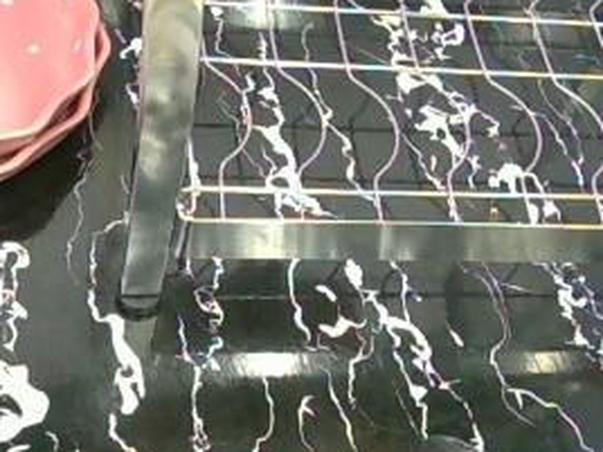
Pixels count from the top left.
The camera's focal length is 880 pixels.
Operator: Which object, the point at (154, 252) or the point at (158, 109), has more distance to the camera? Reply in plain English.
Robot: It would be the point at (154, 252).
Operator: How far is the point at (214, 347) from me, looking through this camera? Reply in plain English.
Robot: 42.2 centimetres from the camera.
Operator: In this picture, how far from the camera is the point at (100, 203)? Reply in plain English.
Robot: About 45.4 centimetres.
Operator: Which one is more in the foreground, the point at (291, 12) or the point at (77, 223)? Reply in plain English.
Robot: the point at (77, 223)
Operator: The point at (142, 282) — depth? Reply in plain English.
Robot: I'd estimate 40.9 centimetres.
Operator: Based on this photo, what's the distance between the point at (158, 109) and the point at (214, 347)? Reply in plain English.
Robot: 14.4 centimetres
